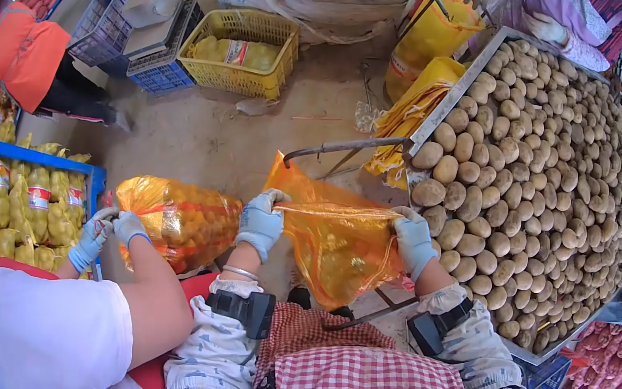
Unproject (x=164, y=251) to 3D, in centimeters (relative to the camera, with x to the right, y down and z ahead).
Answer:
(-36.7, 13.8, 51.9)

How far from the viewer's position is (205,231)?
2.263 ft

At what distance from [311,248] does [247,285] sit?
149mm

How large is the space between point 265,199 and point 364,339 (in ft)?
1.526

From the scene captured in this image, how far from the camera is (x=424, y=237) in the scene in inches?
13.42

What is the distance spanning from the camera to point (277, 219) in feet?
1.264

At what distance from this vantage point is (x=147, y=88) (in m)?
1.087

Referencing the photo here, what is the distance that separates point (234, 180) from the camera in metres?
1.128

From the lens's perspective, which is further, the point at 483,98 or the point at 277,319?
the point at 277,319

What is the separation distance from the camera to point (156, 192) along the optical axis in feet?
1.756

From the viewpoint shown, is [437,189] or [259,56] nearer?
[437,189]

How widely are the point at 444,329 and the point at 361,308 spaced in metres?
0.866

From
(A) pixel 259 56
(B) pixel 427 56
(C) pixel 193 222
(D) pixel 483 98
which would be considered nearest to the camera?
(D) pixel 483 98

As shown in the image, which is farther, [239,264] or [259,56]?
[259,56]

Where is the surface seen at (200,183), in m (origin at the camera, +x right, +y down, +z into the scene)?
(-0.544, -0.059, 1.120)

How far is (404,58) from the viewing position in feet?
2.685

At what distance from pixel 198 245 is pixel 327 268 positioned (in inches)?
15.90

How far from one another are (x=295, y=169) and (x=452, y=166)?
320 mm

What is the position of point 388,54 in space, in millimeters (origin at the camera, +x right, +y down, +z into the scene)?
(455, -840, 1230)

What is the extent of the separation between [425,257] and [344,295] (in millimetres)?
175

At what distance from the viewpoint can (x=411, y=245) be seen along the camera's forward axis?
33.3 cm

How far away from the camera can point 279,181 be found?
0.521 meters

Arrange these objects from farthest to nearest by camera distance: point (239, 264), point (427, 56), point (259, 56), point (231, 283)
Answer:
point (259, 56)
point (427, 56)
point (239, 264)
point (231, 283)
